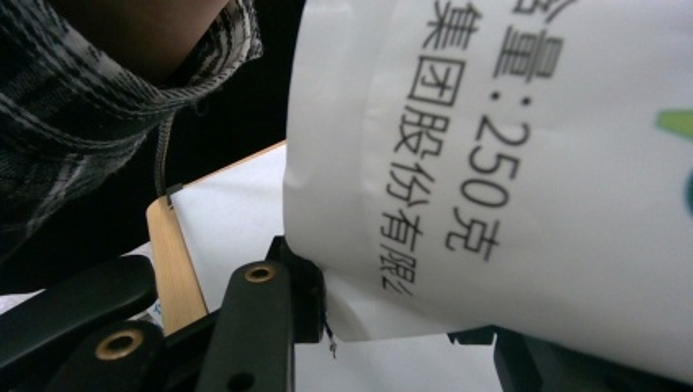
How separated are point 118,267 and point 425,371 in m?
0.35

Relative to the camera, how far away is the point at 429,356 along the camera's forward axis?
192mm

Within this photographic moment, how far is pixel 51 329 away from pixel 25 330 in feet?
0.07

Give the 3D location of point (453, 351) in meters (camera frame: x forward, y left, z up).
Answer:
(0.191, -0.059, -0.084)

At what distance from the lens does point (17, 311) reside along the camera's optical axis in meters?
0.34

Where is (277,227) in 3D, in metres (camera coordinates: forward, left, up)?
(0.315, 0.060, -0.027)

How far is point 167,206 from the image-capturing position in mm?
405

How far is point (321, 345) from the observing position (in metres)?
0.21

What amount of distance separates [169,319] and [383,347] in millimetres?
183

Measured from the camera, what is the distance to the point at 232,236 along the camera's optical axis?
323 mm

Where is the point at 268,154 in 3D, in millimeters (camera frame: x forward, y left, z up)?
(429, 92, 51)

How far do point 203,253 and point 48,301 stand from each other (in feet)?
0.58

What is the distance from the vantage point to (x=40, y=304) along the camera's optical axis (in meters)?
0.34

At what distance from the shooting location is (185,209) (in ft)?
1.26

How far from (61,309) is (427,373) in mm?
350

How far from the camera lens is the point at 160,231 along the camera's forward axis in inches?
14.86

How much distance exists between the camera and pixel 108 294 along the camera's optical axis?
35.0 cm

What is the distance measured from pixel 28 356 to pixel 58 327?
2.8 centimetres
